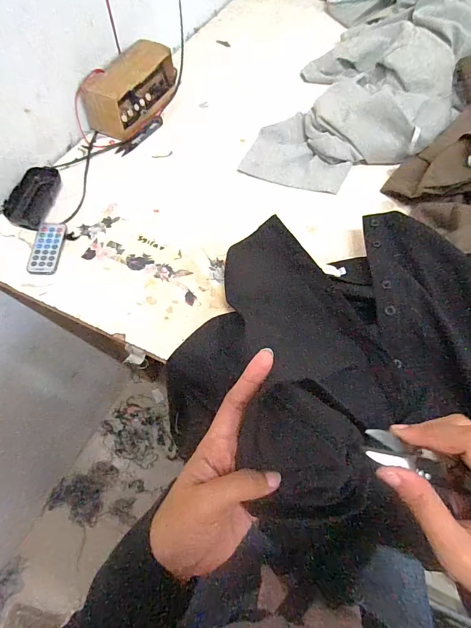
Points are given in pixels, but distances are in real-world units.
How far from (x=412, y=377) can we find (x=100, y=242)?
1.487 feet

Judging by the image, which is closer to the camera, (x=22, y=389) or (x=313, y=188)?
(x=313, y=188)

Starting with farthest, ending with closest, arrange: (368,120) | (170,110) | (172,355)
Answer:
(170,110) → (368,120) → (172,355)

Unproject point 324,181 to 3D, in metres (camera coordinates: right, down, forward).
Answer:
(0.145, -0.215, 0.568)

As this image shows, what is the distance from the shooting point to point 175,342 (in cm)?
44.2

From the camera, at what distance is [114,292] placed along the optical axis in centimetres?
47.6

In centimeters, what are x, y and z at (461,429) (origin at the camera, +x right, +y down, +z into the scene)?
(13.3, 6.8, 20.5)

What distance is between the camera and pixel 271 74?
718mm

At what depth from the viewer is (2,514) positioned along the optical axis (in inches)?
33.87

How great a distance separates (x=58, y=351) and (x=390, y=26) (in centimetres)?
94.5

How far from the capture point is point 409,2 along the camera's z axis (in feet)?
2.283

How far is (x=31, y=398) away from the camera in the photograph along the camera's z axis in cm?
77.3

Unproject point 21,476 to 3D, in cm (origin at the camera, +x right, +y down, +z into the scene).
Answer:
(-53.4, 40.5, 87.0)

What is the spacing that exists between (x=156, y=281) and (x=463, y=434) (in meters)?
0.387

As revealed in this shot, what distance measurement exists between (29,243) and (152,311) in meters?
0.216

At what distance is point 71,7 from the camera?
1.669ft

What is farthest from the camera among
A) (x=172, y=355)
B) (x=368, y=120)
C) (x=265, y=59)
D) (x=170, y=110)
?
(x=265, y=59)

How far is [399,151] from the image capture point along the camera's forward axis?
1.845ft

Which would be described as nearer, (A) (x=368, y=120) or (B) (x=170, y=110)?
(A) (x=368, y=120)

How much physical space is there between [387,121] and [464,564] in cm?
57.5

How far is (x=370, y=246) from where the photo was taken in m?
0.452

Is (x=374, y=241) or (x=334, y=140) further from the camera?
(x=334, y=140)

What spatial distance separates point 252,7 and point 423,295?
85.9 cm
